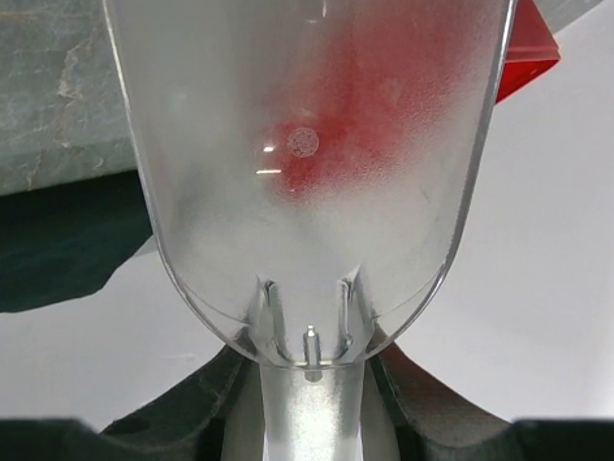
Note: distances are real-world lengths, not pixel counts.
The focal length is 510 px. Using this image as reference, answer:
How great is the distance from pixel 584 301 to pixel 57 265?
580 mm

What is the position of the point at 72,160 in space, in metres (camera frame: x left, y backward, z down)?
(0.136, -0.298, -0.040)

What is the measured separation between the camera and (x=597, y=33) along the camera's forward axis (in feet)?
1.784

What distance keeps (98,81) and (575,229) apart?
1.840 feet

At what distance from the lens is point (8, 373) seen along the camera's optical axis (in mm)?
507

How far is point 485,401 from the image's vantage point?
735 millimetres

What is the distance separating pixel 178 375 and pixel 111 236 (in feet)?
0.997

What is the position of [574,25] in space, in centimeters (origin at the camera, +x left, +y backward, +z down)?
(-29.2, -55.2, -22.3)

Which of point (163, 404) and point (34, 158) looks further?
point (34, 158)

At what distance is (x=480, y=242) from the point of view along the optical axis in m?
0.685

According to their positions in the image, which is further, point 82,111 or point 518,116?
point 518,116

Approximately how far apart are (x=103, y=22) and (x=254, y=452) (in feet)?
0.565

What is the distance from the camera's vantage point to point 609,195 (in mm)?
571

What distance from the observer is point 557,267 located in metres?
0.626

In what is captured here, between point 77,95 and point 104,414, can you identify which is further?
point 104,414

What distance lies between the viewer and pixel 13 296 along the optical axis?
15.68 inches

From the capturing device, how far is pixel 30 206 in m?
0.307
